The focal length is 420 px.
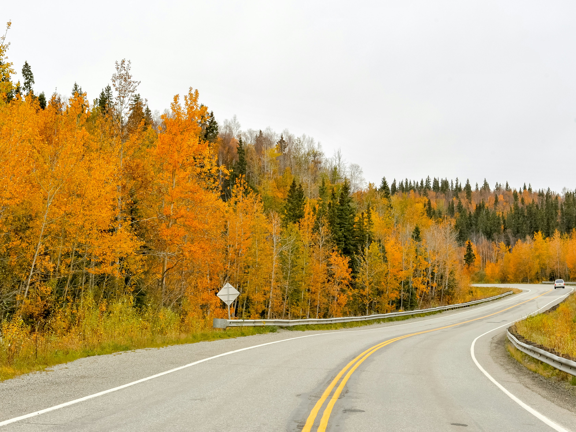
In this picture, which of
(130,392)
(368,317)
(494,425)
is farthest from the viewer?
(368,317)

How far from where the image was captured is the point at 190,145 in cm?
2124

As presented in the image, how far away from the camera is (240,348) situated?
1465 centimetres

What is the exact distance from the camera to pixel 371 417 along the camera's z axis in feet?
20.8

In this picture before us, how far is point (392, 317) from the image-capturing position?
1375 inches

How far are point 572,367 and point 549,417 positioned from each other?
12.0 ft

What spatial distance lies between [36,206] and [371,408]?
17.8 meters

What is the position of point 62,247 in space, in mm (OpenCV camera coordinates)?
(-9607, 1352, 18929)

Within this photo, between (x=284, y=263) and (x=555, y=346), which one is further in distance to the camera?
(x=284, y=263)

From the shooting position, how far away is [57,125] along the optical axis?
91.8 feet

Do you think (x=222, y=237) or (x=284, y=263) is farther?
(x=284, y=263)

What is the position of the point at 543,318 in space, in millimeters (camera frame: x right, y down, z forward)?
(15477, 6198, 24699)

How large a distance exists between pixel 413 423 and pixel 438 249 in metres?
55.8

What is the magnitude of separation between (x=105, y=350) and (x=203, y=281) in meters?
20.9

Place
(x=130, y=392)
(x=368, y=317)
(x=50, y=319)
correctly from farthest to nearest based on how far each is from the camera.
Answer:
(x=368, y=317)
(x=50, y=319)
(x=130, y=392)

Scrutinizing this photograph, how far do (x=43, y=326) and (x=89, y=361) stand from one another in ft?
33.0

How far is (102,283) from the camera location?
23.6m

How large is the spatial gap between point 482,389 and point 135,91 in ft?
72.6

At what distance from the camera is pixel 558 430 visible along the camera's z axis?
584cm

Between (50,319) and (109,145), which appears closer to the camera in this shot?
(50,319)

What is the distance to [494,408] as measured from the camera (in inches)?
280

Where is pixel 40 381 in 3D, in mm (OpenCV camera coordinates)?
(-4646, 3124, 8364)

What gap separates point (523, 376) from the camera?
11.0 meters
